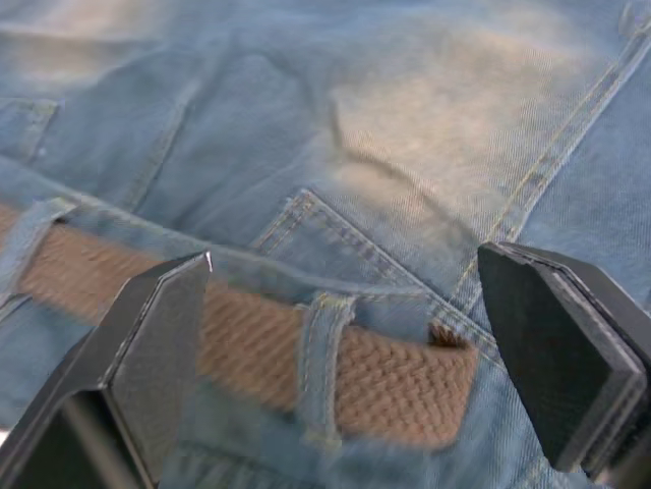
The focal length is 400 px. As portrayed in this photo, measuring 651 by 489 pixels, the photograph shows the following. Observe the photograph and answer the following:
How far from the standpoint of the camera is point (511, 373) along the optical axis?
85 millimetres

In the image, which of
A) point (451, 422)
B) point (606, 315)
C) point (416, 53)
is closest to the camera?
point (606, 315)

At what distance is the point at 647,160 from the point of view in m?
0.163

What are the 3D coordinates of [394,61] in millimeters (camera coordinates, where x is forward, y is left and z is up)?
(204, -35, 92)

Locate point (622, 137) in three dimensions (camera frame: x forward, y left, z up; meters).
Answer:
(0.170, -0.128, 0.045)

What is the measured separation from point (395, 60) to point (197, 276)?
16.4 centimetres

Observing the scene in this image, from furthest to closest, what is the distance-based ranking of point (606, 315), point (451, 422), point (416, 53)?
point (416, 53) > point (451, 422) > point (606, 315)

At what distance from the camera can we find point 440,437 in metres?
0.108

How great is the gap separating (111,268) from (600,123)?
21.0cm

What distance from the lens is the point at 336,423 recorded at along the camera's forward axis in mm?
112

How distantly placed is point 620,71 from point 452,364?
0.171 m

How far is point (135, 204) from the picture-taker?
174 millimetres

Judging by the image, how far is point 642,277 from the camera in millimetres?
143

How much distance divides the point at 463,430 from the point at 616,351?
7.4 cm

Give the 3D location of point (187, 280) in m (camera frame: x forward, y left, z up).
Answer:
(0.087, 0.030, -0.009)

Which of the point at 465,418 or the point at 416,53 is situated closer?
the point at 465,418

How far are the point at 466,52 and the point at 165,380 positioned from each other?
8.16 inches

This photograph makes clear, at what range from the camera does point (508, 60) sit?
19.9 centimetres

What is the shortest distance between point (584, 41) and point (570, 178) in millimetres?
85

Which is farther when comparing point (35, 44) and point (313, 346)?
point (35, 44)

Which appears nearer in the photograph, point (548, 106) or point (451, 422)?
point (451, 422)

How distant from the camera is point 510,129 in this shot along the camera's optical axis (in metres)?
0.180

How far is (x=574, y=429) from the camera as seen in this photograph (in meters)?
0.066
